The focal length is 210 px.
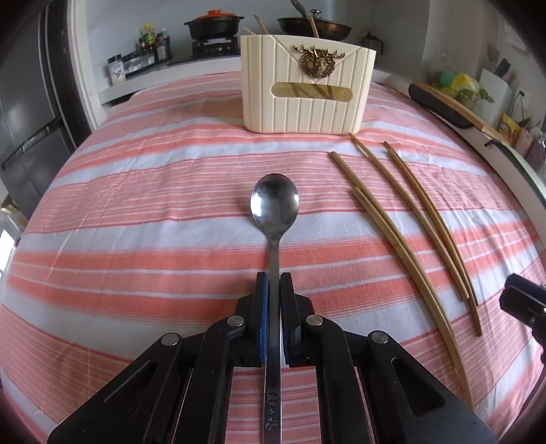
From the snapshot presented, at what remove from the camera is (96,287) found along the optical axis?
4.47 inches

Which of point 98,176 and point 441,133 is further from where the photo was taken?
point 441,133

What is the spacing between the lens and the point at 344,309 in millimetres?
115

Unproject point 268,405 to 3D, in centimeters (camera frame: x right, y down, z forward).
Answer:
(-0.1, 7.7, 6.6)

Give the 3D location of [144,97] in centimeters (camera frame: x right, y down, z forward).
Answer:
(-33.5, -34.1, 40.7)

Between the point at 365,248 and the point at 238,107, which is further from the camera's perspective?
the point at 238,107

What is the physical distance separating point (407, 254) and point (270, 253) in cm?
10.2

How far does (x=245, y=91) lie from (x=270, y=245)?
187 mm

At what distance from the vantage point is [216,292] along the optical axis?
4.78 inches

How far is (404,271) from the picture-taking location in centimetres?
12.9

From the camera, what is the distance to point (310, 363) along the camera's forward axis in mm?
68

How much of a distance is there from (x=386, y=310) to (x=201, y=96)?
447 mm

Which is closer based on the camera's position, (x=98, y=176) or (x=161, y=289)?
(x=161, y=289)

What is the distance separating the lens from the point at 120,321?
0.102 metres

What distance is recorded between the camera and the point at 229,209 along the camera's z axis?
16.3cm

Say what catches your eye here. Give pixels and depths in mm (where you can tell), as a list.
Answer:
- cream ribbed utensil holder [307, 92]: 204 mm
- black pot [213, 25]
- steel spoon [275, 205]: 150 mm

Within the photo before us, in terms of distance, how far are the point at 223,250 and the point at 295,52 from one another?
0.207 meters

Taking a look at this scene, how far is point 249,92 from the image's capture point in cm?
20.8
